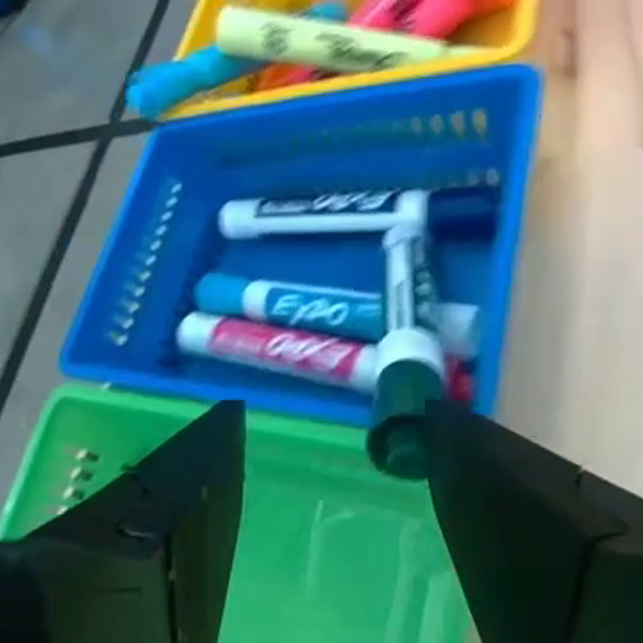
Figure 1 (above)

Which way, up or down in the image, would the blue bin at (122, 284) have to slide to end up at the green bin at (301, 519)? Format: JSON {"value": "down"}
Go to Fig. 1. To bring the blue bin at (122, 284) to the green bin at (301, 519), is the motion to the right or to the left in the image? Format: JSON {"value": "right"}
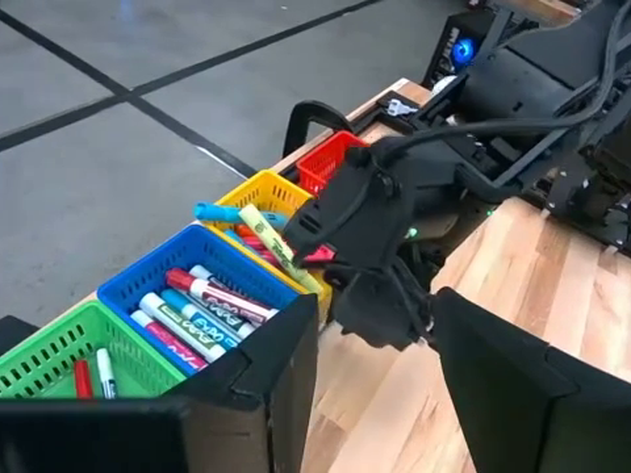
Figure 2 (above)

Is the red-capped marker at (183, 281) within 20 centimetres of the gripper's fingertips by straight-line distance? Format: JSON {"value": false}
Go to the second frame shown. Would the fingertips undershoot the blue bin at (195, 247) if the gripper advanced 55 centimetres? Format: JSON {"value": false}
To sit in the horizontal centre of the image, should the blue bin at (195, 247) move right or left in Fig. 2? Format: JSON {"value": "right"}
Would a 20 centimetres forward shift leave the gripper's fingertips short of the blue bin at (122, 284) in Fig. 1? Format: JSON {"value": false}
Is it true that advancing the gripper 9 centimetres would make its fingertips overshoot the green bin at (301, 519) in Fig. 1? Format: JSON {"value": true}
